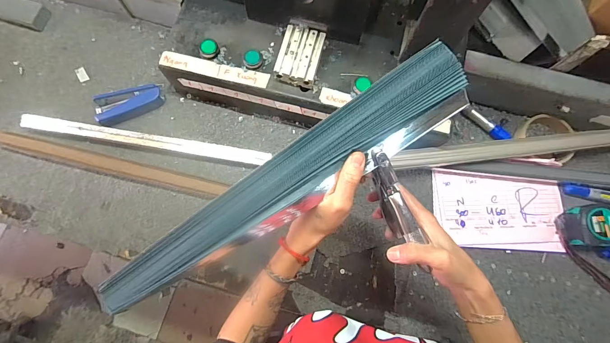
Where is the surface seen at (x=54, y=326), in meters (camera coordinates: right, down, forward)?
(-0.995, 0.616, 1.253)

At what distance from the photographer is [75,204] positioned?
50.5cm

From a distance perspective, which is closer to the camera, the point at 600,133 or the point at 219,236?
the point at 219,236

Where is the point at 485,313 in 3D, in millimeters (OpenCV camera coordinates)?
(193, 153, 338)

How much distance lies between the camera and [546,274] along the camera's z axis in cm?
48.6

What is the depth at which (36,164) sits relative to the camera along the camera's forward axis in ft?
1.694

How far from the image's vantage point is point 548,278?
0.484 meters

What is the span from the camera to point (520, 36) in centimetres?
47.5

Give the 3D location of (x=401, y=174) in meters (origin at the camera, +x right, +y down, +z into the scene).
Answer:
(0.160, 0.005, 0.523)

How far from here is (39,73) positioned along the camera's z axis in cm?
55.6

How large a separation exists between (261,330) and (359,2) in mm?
465

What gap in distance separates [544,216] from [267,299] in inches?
18.00

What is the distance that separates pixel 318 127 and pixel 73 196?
17.60 inches

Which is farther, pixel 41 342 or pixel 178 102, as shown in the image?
pixel 41 342

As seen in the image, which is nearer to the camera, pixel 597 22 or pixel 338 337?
pixel 338 337

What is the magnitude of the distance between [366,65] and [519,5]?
0.232m

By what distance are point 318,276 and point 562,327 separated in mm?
369

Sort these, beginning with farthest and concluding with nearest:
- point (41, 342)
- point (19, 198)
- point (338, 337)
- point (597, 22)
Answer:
point (41, 342) → point (19, 198) → point (597, 22) → point (338, 337)

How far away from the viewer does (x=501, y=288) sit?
48.3cm

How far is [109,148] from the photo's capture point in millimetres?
528

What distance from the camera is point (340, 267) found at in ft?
1.601

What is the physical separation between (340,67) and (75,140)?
0.451 metres

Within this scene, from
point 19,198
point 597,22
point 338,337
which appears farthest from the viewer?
point 19,198
